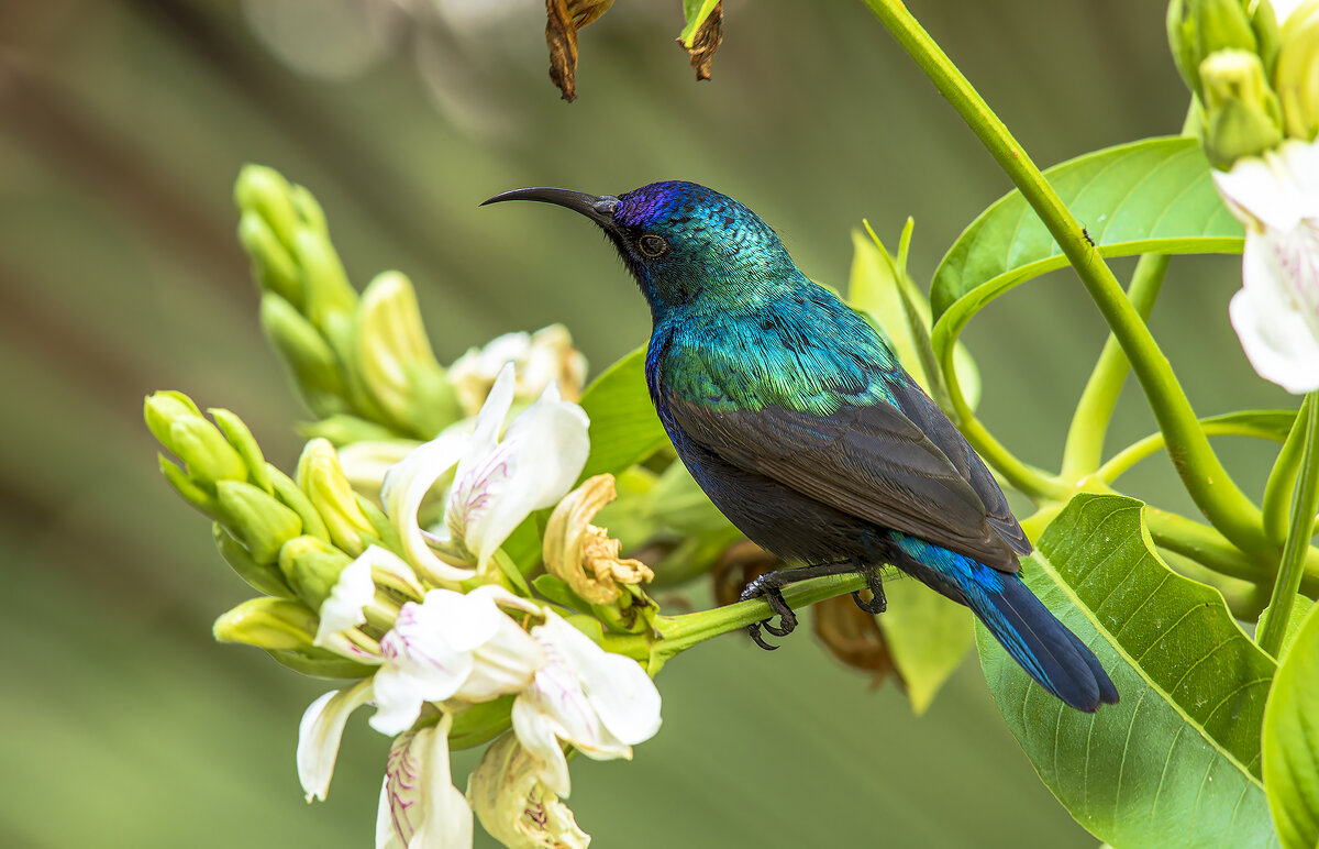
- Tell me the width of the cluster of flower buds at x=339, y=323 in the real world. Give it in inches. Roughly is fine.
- 1 inch.
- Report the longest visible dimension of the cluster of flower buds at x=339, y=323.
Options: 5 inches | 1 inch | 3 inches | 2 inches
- 2 inches
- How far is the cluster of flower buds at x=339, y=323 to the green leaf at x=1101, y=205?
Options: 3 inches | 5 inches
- 5 inches
